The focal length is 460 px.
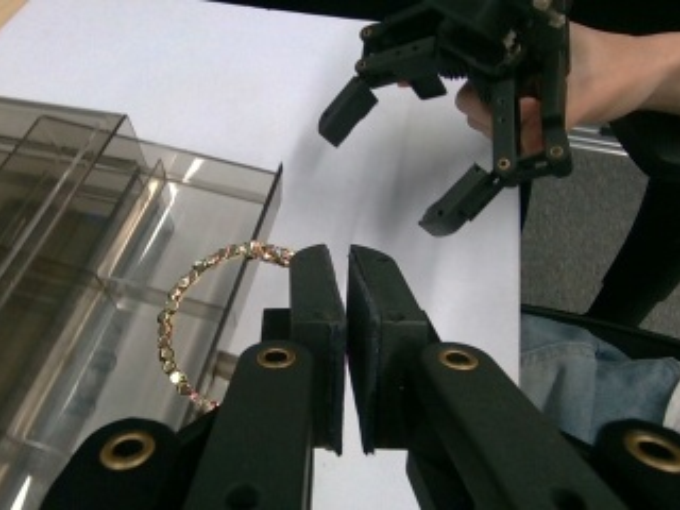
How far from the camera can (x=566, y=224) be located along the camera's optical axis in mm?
1135

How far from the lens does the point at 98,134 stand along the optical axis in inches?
8.66

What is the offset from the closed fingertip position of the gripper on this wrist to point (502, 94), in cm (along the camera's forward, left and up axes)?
(12.1, -8.0, 8.7)

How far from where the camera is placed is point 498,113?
233 millimetres

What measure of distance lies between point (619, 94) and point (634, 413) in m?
0.233

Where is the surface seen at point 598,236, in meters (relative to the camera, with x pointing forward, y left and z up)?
(1.122, -0.593, 0.042)

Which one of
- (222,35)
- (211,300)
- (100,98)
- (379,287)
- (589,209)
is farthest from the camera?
(589,209)

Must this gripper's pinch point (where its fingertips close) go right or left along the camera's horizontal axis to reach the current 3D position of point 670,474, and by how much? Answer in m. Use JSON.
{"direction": "right", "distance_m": 0.038}

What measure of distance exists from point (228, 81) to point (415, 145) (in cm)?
17.3

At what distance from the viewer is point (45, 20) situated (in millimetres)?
435

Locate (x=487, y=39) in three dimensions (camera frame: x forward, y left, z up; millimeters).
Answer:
(234, -72, 107)

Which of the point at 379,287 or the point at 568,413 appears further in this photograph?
the point at 568,413

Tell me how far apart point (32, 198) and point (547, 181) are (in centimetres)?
119.6

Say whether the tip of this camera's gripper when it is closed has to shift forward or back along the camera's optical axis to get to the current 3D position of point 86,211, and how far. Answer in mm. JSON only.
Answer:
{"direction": "forward", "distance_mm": 100}

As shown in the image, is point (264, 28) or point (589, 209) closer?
point (264, 28)

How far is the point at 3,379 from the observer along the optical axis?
180mm

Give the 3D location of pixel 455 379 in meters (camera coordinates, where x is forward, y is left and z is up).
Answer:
(0.068, -0.016, -0.018)

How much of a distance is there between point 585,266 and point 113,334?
1.061 metres

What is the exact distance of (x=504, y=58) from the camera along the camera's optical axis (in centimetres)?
23.2

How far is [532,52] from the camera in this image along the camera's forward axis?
232 mm

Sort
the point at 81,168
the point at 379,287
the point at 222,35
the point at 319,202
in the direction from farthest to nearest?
the point at 222,35 > the point at 319,202 > the point at 81,168 > the point at 379,287

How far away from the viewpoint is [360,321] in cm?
9.1

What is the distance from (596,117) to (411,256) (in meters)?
0.133

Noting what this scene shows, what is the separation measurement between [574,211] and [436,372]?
48.08 inches

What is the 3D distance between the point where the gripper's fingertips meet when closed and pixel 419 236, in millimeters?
222

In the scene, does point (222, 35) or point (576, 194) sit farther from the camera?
point (576, 194)

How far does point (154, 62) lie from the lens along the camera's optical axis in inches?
16.09
